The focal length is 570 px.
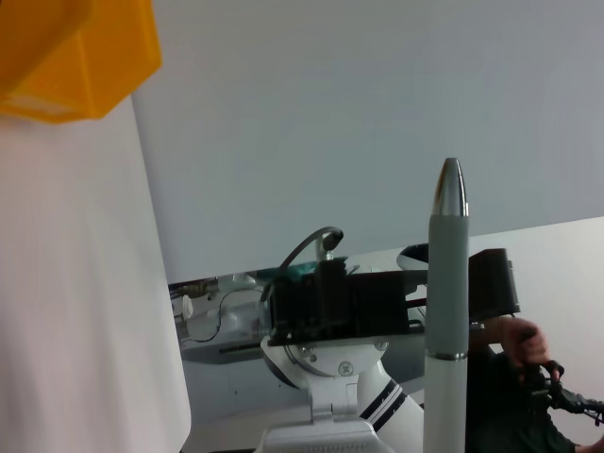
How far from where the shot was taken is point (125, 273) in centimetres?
64.2

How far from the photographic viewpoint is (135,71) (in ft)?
1.525

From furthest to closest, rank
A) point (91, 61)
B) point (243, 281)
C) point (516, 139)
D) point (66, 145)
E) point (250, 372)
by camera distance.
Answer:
point (243, 281), point (250, 372), point (516, 139), point (66, 145), point (91, 61)

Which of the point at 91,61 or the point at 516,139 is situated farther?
the point at 516,139

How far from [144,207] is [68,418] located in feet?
1.110

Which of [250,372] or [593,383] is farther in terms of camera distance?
[593,383]

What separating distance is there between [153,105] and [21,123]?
1.073 ft

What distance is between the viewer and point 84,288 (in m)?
0.534

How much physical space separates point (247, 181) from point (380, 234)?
0.197m

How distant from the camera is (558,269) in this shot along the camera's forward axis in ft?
7.752

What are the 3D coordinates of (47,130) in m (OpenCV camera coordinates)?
(-0.221, -0.088, 0.518)

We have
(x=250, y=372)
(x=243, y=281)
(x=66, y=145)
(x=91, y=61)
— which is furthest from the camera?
(x=243, y=281)

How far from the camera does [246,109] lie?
2.566 ft

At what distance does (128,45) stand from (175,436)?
0.475 meters

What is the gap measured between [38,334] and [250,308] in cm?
146.3

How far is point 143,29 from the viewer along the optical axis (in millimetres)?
460

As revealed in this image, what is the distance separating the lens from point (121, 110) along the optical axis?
0.728 m

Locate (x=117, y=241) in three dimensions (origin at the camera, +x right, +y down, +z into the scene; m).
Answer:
(-0.196, 0.013, 0.636)

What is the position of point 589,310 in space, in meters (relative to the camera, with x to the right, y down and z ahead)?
(1.202, 0.331, 2.372)

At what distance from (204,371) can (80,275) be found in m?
1.600

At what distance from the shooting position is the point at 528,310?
2367mm

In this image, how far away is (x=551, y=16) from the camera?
74.4cm
